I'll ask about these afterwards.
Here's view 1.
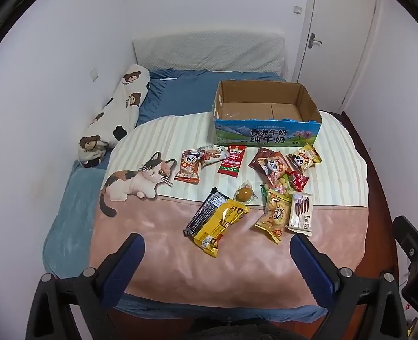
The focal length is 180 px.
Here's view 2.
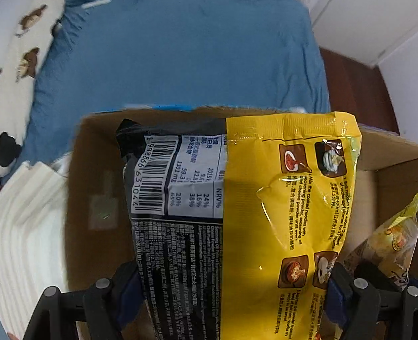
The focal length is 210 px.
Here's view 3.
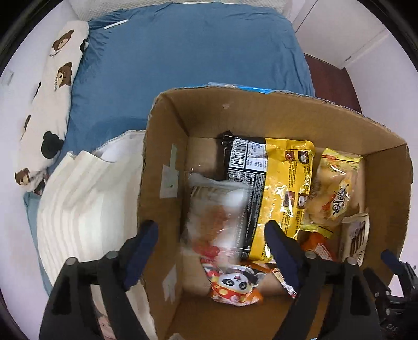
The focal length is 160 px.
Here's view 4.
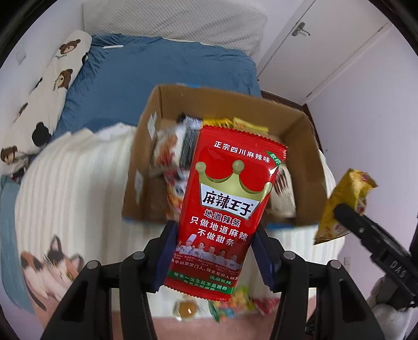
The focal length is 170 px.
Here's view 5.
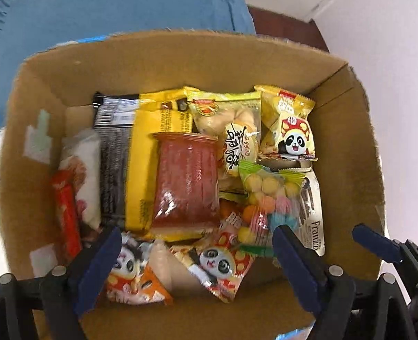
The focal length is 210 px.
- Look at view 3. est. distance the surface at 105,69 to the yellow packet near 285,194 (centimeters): 91.3
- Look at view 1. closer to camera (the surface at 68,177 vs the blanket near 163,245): blanket near 163,245
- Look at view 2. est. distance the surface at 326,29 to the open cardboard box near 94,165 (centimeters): 166.8
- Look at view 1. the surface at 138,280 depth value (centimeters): 34.8
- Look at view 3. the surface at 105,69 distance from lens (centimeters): 53.5
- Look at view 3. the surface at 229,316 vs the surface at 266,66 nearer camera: surface at 229,316
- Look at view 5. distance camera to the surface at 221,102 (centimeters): 20.2
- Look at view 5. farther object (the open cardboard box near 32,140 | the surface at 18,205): open cardboard box near 32,140
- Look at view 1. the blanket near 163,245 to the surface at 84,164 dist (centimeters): 81.7
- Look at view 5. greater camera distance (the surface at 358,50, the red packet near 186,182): surface at 358,50
